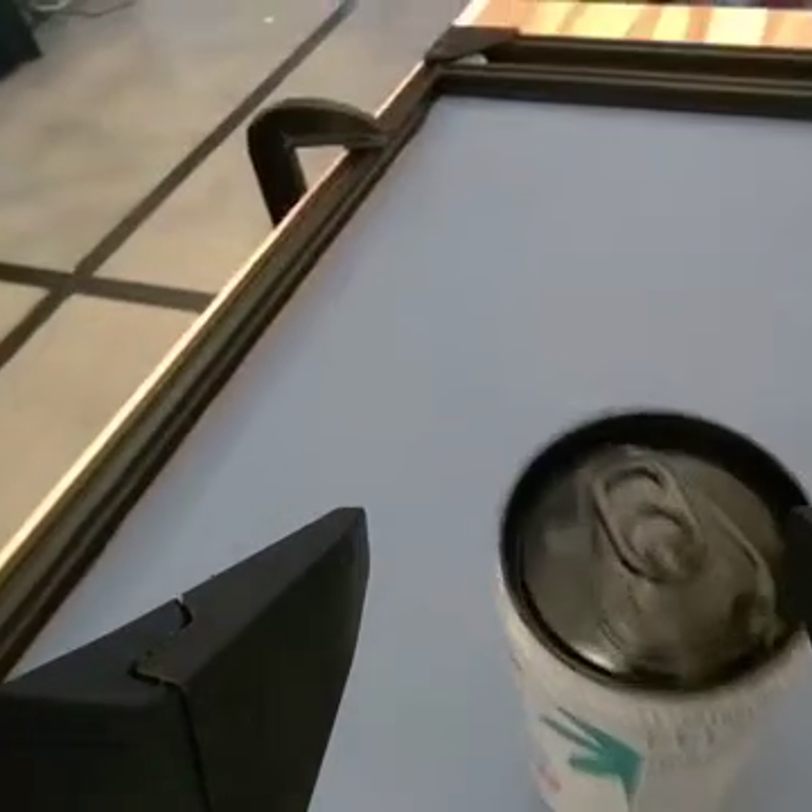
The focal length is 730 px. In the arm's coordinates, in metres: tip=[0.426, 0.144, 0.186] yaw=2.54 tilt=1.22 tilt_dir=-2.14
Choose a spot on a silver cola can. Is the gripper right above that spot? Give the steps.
Silver cola can: at (650, 621)
Spot straight below the gripper: (582, 621)
Offset right in the picture: about 0.011 m
Offset up in the picture: about -0.001 m
Picture right, in the arm's axes = (cos(yaw), sin(yaw)) = (cos(2.54), sin(2.54)) = (-0.824, 0.566)
Picture up, in the arm's axes = (-sin(yaw), cos(yaw)) = (-0.566, -0.824)
Move = offset right * picture right + offset up * picture up = 0.011 * (-0.824, 0.566) + (-0.001) * (-0.566, -0.824) = (-0.008, 0.007) m
Goal = tip + move = (0.426, 0.144) + (-0.008, 0.007) = (0.418, 0.151) m
Distance to move = sqrt((-0.008)^2 + 0.007^2) = 0.011 m
Lined up (within 0.02 m)? 0.011 < 0.02, so yes
